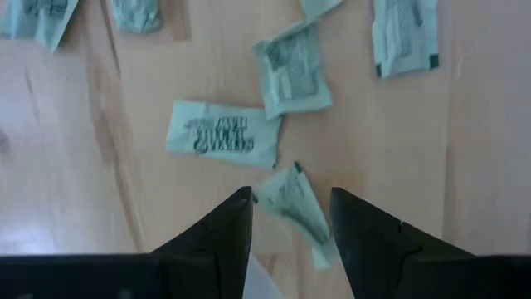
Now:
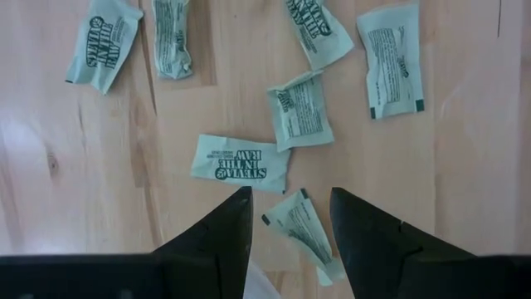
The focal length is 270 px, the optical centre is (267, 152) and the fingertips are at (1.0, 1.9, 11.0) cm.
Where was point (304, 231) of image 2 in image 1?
[298, 209]
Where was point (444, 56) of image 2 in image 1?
out of view
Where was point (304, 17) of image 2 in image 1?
out of view
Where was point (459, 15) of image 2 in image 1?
out of view
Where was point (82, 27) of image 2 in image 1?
out of view
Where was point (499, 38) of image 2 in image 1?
out of view
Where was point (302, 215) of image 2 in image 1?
[295, 191]
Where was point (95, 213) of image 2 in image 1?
[59, 196]
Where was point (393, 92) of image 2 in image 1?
[404, 45]
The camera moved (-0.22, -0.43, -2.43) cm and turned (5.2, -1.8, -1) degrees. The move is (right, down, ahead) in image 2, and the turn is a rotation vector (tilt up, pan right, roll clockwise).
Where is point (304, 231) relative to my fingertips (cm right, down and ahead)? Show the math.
Match in image 1: (298, 209)
Lens distortion: small
Without the rotation = (298, 209) rotated by (-5.2, 1.8, 1) degrees = (306, 236)
Shift in y = 236 - 231 = 5 px, too small to triangulate
Depth ≈ 17.2 cm
Right of the camera = (x - centre x) × depth / focal length = (304 - 267) × 17.2 / 270 = 2.4 cm
Down from the camera = (y - centre y) × depth / focal length = (231 - 152) × 17.2 / 270 = 5.0 cm
From the fingertips = (right, down, depth) - fingertips = (2.4, 5.0, 17.2) - (1.0, 1.9, 11.0) = (1.4, 3.1, 6.2) cm
Between the fingers? no
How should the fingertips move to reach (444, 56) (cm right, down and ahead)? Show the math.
Match in image 1: out of view, so can't triangulate
Depth ≈ 15.4 cm
Right of the camera = (x - centre x) × depth / focal length = (444 - 267) × 15.4 / 270 = 10.1 cm
Down from the camera = (y - centre y) × depth / focal length = (56 - 152) × 15.4 / 270 = -5.5 cm
From the fingertips = (right, down, depth) - fingertips = (10.1, -5.5, 15.4) - (1.0, 1.9, 11.0) = (9.1, -7.4, 4.4) cm
Between the fingers? no
